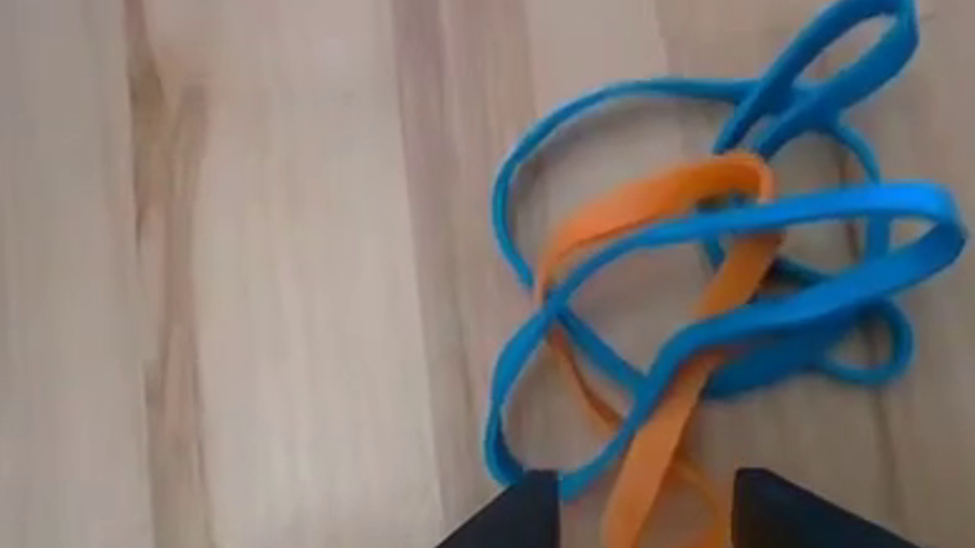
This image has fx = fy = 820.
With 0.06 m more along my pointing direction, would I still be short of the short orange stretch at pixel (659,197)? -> No
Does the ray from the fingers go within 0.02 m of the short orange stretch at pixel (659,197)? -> No
